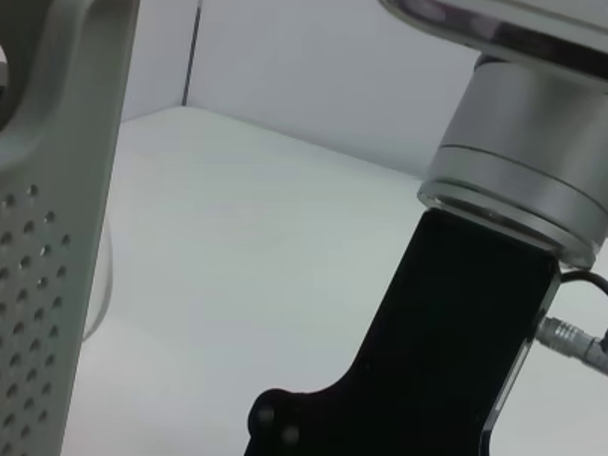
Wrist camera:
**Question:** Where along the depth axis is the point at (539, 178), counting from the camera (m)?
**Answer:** 0.220 m

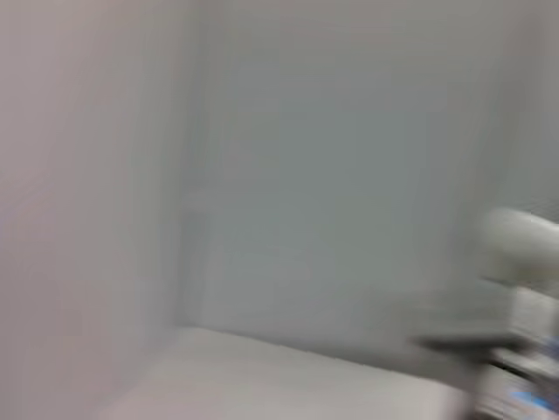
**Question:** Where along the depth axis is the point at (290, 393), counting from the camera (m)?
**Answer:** 0.730 m

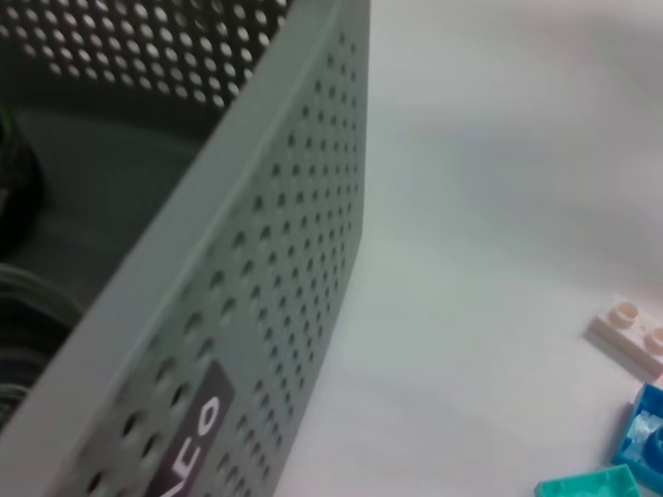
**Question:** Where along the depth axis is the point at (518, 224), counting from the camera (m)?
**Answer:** 0.287 m

